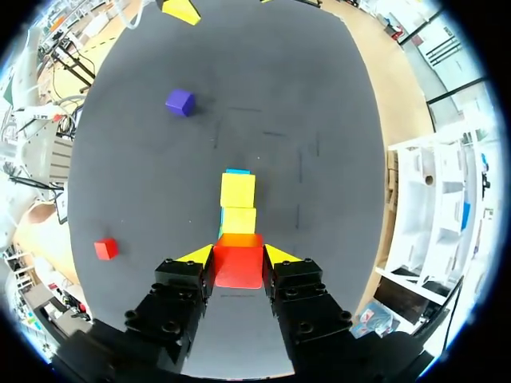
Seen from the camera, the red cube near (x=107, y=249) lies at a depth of 0.19 metres.
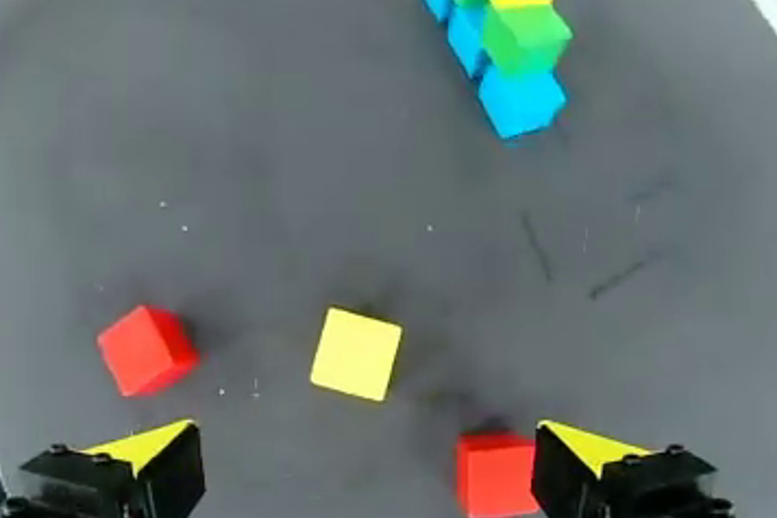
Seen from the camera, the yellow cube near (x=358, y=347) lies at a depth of 0.18 metres.
